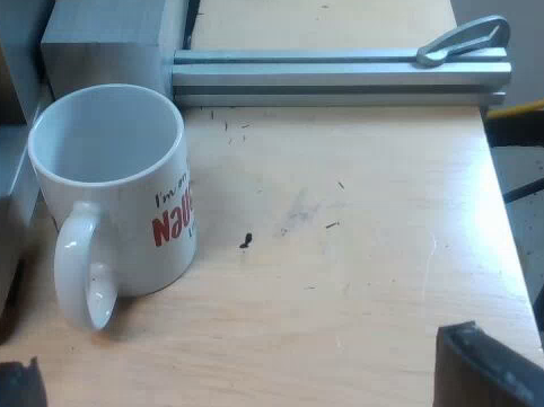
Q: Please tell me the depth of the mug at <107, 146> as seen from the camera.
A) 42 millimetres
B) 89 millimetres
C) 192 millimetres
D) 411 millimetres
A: D
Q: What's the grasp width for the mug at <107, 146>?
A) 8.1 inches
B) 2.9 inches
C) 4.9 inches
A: B
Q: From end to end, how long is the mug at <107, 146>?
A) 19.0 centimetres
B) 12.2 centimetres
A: B
